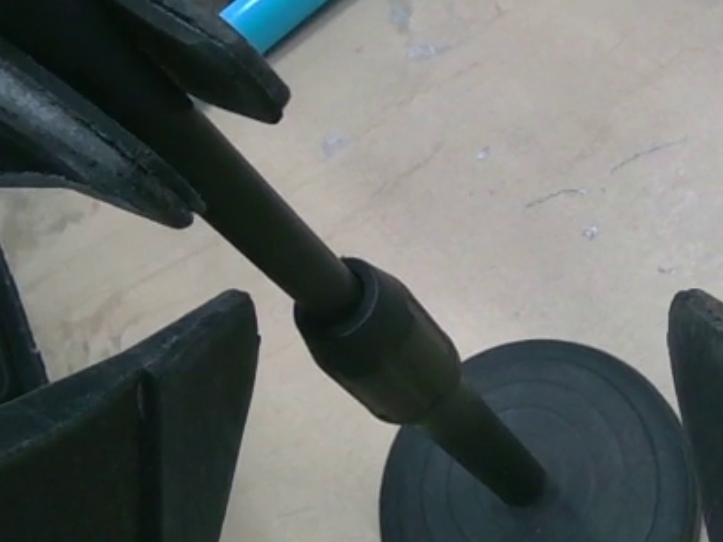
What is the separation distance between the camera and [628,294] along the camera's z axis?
29.2 cm

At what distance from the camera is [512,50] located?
387 millimetres

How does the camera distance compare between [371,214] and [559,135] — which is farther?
[371,214]

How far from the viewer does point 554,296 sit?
306 mm

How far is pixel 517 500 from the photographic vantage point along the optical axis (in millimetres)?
256

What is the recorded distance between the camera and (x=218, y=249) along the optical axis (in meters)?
0.407

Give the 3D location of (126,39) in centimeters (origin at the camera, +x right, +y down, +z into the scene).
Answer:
(-2.8, -2.9, 10.1)

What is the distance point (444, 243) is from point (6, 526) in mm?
280

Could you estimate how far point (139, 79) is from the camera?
102 mm

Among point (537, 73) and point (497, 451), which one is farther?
point (537, 73)

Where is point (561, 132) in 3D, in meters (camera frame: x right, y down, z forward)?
(0.090, -0.062, 0.346)

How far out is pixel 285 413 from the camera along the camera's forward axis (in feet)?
1.106

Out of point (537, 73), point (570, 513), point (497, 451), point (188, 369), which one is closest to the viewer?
point (188, 369)

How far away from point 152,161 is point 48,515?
0.040 m

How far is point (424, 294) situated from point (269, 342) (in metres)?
0.074

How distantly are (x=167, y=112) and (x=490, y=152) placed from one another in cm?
27.0

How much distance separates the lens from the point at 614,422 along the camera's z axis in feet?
0.861

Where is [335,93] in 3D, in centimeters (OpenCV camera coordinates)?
(-1.3, -9.5, 42.7)

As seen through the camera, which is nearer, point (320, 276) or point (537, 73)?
point (320, 276)

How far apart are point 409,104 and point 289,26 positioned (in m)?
0.110

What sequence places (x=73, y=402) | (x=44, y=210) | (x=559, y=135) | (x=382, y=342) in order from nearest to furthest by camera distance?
(x=73, y=402), (x=382, y=342), (x=559, y=135), (x=44, y=210)

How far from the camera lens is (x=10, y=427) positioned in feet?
0.296

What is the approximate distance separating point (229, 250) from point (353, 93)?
4.12 inches
